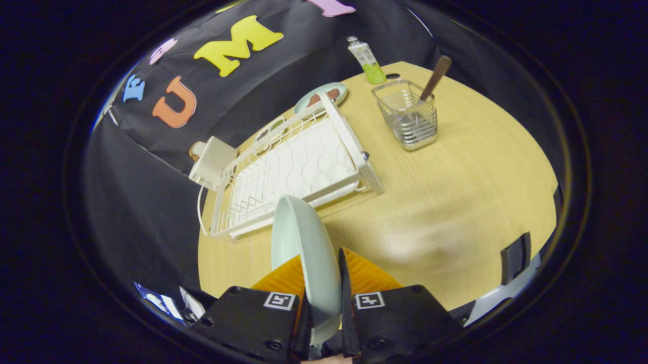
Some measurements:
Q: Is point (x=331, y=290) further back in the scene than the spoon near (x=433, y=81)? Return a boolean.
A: False
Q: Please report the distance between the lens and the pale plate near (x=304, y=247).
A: 9.6 cm
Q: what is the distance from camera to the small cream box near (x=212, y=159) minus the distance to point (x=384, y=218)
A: 28.7 cm
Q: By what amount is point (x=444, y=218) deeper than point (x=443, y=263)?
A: 3.1 cm
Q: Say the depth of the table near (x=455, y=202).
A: 16.7 cm
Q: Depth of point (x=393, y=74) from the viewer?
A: 40.6 cm
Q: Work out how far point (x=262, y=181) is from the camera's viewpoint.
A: 40.8 cm
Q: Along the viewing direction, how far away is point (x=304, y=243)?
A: 9.9 cm
